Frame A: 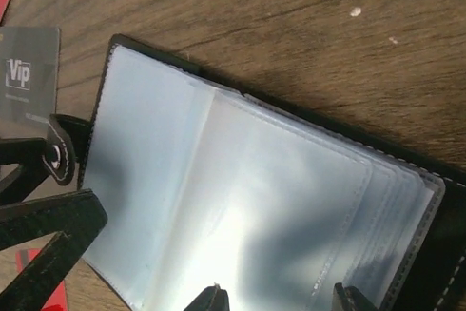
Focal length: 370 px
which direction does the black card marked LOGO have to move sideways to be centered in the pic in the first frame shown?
Right.
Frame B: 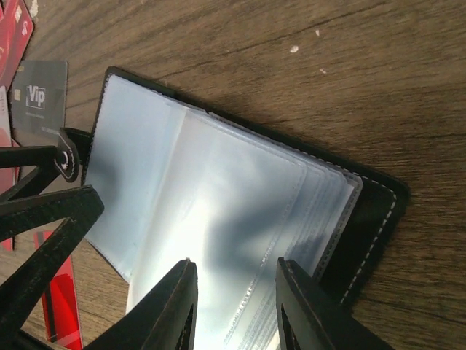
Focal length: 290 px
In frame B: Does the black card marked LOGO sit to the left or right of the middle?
Left.
